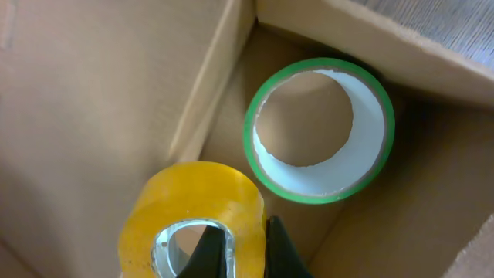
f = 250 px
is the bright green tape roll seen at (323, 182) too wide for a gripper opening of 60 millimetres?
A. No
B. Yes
B

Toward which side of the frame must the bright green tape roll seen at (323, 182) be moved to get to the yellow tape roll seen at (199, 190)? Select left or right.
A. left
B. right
A

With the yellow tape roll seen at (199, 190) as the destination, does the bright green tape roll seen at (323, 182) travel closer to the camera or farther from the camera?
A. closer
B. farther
A

